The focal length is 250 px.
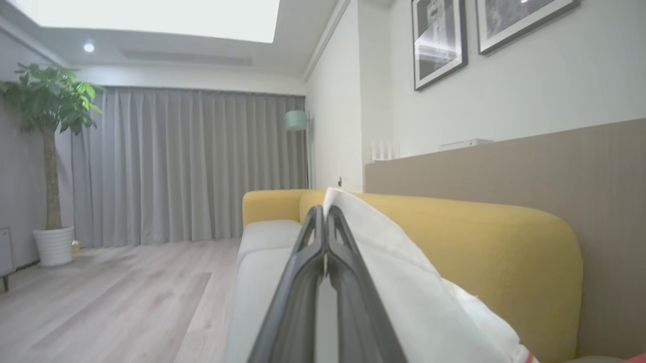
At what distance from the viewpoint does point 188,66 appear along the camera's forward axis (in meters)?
3.29

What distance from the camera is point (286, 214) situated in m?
2.79

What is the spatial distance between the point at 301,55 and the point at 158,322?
10.361 feet

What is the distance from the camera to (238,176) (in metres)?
3.56

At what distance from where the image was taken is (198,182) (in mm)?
3389

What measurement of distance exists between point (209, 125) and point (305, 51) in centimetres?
164.6

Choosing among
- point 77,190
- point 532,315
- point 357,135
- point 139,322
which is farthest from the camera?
point 77,190

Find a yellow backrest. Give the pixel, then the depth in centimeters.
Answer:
[479,241], 60.5 centimeters

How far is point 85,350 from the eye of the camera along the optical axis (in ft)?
3.57

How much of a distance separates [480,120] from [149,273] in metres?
2.71

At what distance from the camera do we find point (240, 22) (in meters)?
2.39

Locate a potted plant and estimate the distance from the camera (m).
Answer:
[51,151], 2.329 m

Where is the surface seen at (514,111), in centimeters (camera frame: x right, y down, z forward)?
(81.8, -35.2, 103.1)

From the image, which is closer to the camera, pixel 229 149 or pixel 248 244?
pixel 248 244

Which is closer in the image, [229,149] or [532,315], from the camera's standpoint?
[532,315]

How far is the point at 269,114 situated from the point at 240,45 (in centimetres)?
99.0

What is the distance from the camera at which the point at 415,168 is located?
1309 millimetres

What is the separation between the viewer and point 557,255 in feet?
1.83

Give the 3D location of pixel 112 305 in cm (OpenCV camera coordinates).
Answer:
(-136.9, 73.2, 154.1)
